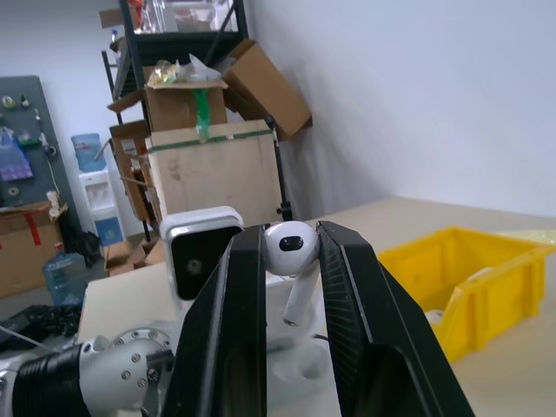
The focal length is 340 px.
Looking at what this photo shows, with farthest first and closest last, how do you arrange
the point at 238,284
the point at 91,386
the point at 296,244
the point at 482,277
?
the point at 482,277
the point at 91,386
the point at 296,244
the point at 238,284

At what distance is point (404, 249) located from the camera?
41.3 cm

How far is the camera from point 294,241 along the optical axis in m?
0.096

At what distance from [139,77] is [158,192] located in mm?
444

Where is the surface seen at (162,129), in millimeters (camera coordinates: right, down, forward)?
(-317, -229, 985)

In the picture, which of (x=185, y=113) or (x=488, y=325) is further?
(x=185, y=113)

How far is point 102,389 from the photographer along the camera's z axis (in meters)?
0.220

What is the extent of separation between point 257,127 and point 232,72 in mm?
177

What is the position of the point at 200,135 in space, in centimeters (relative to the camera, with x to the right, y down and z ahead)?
(-21.0, -21.2, 99.0)

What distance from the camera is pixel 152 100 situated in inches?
37.93

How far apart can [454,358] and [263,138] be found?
33.66 inches

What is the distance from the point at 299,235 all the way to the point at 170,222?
0.114 m

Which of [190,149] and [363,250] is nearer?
[363,250]

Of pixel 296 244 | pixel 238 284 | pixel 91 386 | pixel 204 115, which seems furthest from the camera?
pixel 204 115

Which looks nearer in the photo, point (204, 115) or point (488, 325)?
point (488, 325)

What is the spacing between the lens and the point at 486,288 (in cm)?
31.6

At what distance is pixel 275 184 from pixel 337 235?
1.018 metres

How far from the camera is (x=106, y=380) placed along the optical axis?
22.2 centimetres

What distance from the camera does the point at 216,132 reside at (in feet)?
3.346

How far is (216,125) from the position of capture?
1018mm

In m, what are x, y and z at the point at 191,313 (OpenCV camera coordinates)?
(-0.016, 0.021, 0.067)

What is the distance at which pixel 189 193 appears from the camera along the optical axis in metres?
1.014

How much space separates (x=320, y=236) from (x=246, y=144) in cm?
98.6
